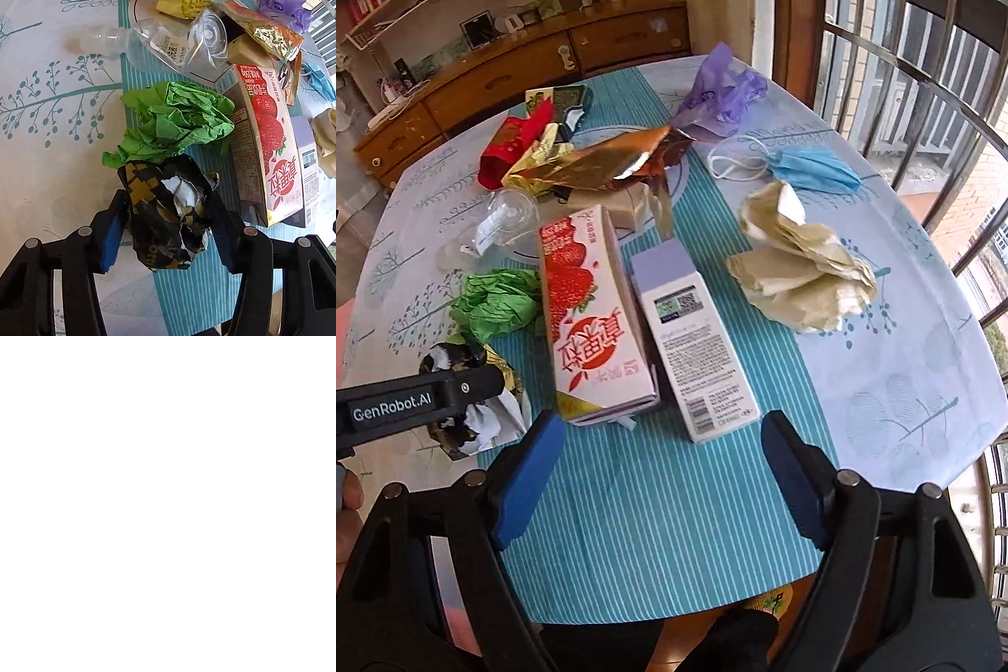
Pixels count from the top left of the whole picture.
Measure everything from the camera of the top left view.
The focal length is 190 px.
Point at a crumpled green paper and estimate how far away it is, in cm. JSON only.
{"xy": [174, 123], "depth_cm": 11.1}
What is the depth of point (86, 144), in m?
0.14
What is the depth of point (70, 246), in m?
0.07
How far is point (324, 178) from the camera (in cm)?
19.8
